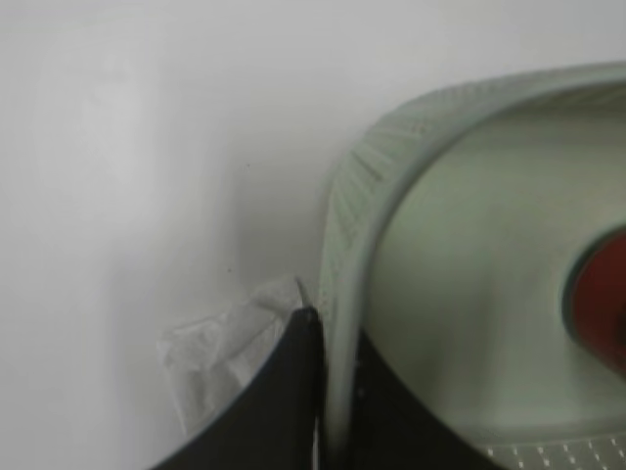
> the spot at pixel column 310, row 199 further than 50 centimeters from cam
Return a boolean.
false
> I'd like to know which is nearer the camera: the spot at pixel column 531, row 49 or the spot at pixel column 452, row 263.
the spot at pixel column 452, row 263
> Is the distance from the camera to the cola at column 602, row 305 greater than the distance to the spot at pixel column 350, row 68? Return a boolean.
false
